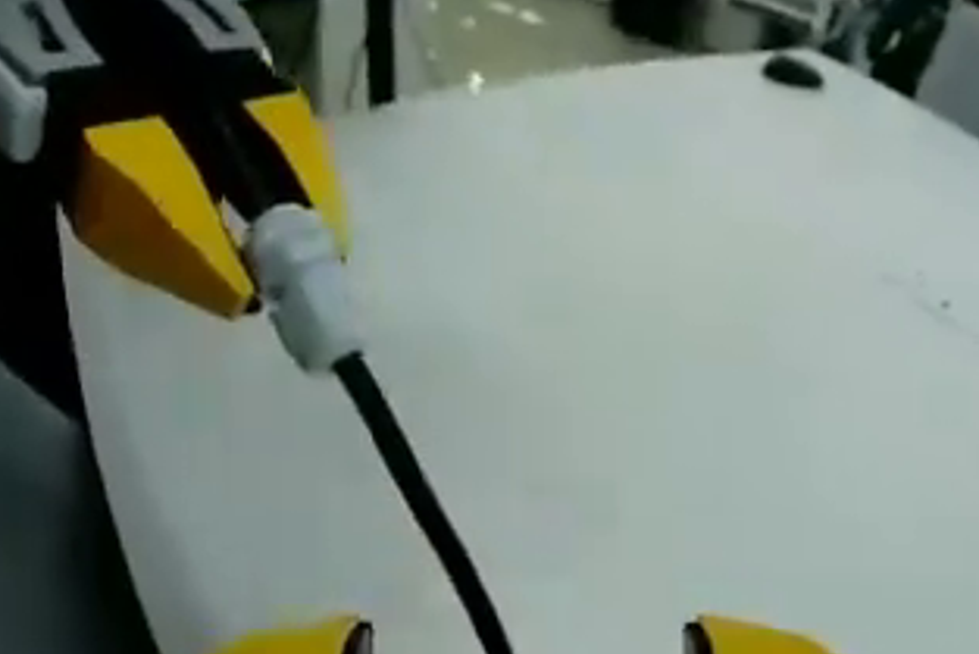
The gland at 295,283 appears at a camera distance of 13 cm.
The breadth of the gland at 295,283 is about 2 cm.
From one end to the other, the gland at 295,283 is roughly 4 cm.
